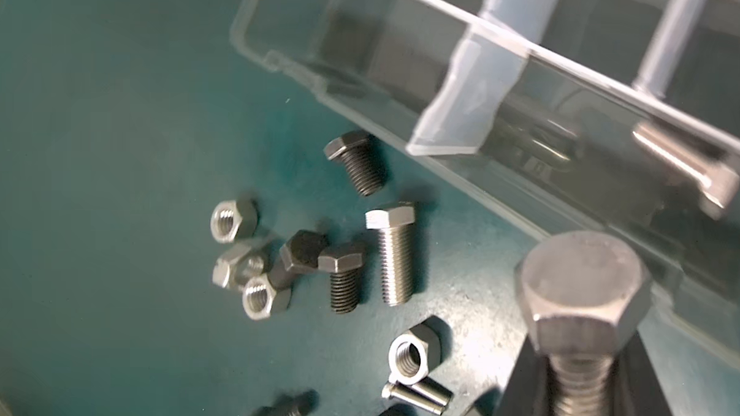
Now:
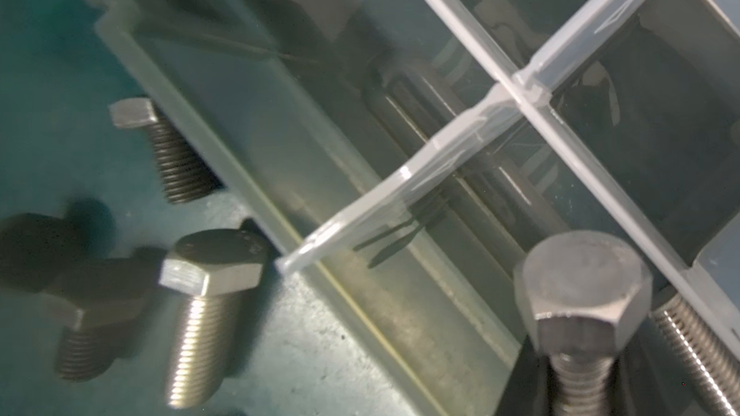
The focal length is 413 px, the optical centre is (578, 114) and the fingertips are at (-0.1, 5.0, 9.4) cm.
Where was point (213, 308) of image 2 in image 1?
[394, 235]
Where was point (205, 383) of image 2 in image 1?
[403, 287]
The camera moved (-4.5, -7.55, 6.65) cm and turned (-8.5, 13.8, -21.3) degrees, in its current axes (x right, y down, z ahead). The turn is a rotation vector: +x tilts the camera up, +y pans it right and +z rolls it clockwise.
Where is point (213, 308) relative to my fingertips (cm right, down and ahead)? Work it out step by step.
Same point in image 1: (394, 235)
Lens distortion: small
With the camera's turn undone = (394, 235) rotated by (8.5, -13.8, 21.3) degrees = (239, 81)
Disparity in y = 81 - 308 = -227 px
Pixels from centre = 81 - 114 = -33 px
Depth = (focal length · move down - pixels from centre · move ahead) / disparity = (413 · (-7.55) - (-33) · 6.65) / (-227) = (-3118.15 - (-219.45)) / (-227) = -2898.7 / (-227) = 12.8 cm
Right of the camera ≈ -11.4 cm
Down from the camera ≈ 5.7 cm
Offset = (right, down, depth) - fingertips = (-11.4, 5.7, 12.8) - (-0.1, 5.0, 9.4) = (-11.3, 0.7, 3.4) cm
Would closing now pinch that exact spot? no
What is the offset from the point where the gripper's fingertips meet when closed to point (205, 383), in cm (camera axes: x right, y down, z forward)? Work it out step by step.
Same point in image 1: (403, 287)
Lens distortion: small
With the camera's turn undone = (403, 287) rotated by (8.5, -13.8, 21.3) degrees = (233, 139)
Disparity in y = 139 - 383 = -244 px
Pixels from centre = 139 - 114 = 25 px
Depth = (focal length · move down - pixels from centre · move ahead) / disparity = (413 · (-7.55) - 25 · 6.65) / (-244) = (-3118.15 - 166.25) / (-244) = -3284.4 / (-244) = 13.5 cm
Right of the camera ≈ -12.3 cm
Down from the camera ≈ 8.3 cm
Offset = (right, down, depth) - fingertips = (-12.3, 8.3, 13.5) - (-0.1, 5.0, 9.4) = (-12.2, 3.3, 4.1) cm
Would closing now pinch that exact spot? no
